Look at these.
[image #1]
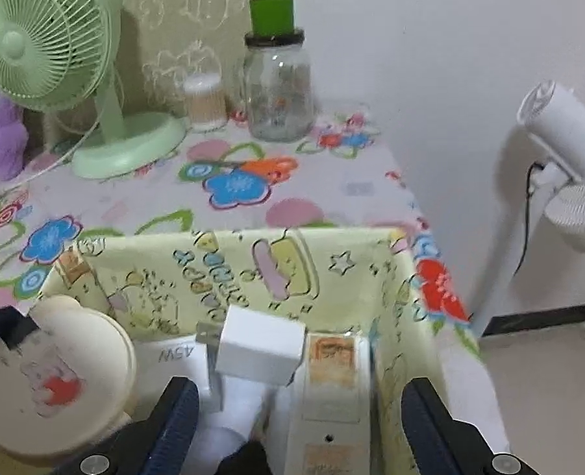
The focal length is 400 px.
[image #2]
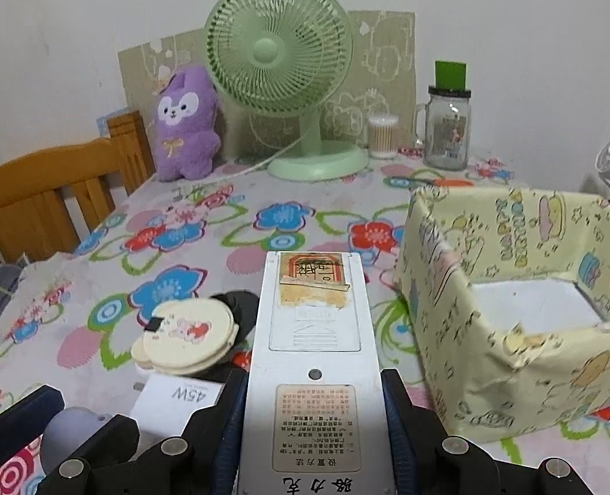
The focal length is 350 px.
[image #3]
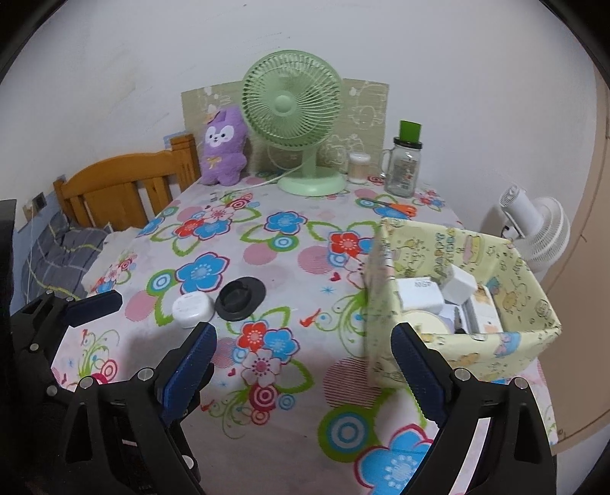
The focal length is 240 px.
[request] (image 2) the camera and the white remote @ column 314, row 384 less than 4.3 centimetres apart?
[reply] No.
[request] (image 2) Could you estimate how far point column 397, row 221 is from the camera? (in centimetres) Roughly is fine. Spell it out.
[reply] Forty-one centimetres.
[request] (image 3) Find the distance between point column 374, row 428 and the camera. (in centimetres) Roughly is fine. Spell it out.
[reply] Sixteen centimetres.
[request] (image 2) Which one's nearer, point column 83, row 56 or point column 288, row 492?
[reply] Point column 288, row 492.
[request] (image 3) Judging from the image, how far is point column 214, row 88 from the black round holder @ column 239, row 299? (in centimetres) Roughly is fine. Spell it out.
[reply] Sixty-one centimetres.
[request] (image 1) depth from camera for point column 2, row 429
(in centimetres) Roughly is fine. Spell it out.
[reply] Ten centimetres.
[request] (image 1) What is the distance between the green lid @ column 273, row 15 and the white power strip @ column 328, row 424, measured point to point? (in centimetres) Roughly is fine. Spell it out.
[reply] Forty-two centimetres.
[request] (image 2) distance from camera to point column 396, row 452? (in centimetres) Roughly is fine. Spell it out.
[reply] Eight centimetres.
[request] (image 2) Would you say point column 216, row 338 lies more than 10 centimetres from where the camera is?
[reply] Yes.
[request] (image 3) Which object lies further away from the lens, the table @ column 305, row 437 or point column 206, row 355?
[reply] The table @ column 305, row 437.
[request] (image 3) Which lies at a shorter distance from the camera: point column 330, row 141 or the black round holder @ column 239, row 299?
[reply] The black round holder @ column 239, row 299.
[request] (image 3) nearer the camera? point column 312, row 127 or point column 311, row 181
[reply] Point column 312, row 127.
